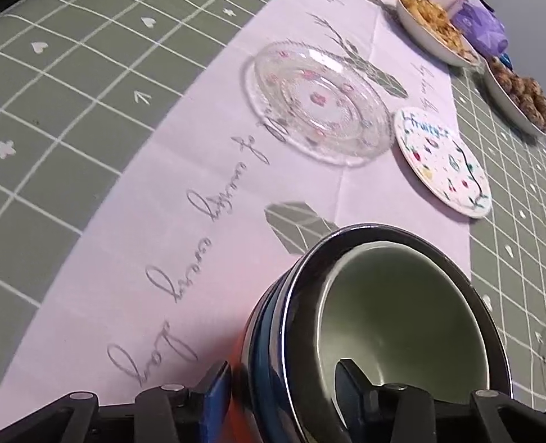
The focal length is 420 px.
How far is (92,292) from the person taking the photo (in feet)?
0.65

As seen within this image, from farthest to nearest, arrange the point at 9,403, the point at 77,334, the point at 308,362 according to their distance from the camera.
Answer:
the point at 77,334 → the point at 9,403 → the point at 308,362

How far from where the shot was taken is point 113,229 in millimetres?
224

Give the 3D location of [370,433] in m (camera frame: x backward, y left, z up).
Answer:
(-0.102, -0.027, -0.058)

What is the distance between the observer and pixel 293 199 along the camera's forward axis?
29.9 centimetres

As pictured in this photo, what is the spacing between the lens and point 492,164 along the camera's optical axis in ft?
1.71

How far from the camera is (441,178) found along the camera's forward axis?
1.351 ft

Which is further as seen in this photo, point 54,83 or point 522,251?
point 522,251

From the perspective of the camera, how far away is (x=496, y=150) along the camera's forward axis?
0.56m

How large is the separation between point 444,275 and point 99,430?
15.0 cm

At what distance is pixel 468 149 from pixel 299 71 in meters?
0.23

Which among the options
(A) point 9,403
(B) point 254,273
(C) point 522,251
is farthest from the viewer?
(C) point 522,251

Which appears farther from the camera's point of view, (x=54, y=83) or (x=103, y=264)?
(x=54, y=83)

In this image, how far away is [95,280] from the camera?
204mm

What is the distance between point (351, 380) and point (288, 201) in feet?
0.59

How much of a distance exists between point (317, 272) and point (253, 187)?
0.485 feet

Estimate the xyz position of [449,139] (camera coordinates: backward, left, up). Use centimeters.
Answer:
(-46.6, -20.9, 10.3)

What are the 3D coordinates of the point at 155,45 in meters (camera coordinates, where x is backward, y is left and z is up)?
(-0.326, 0.099, 0.152)

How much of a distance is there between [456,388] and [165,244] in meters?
0.17

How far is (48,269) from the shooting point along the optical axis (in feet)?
0.64

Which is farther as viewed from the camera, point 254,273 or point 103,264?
point 254,273

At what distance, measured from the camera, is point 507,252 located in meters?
0.42

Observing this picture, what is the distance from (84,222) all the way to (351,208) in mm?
197
